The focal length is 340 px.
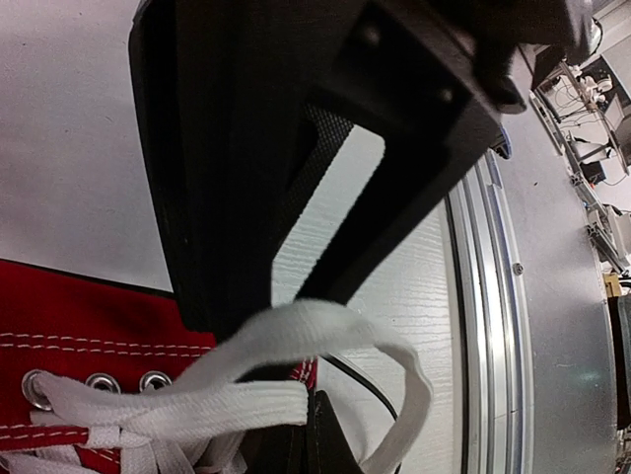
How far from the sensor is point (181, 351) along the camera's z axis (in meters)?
0.091

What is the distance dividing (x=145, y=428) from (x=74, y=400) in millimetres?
16

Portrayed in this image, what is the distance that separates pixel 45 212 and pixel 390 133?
0.135 meters

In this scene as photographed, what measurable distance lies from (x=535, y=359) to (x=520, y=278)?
0.252 feet

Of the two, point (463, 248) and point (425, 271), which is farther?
point (463, 248)

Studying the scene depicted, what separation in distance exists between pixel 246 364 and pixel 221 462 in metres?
0.030

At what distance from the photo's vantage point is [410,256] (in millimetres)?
213

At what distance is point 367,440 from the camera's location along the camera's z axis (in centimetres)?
15.0

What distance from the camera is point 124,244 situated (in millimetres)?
127

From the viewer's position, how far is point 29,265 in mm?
99

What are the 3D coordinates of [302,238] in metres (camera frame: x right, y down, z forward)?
(-0.003, 0.004, 0.174)

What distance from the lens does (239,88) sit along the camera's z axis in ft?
0.130

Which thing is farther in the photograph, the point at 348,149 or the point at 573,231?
the point at 573,231

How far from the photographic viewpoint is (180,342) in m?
0.093

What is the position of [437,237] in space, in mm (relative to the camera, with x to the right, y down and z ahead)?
(96, 5, 236)

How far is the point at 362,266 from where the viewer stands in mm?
71

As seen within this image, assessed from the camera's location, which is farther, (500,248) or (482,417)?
(500,248)
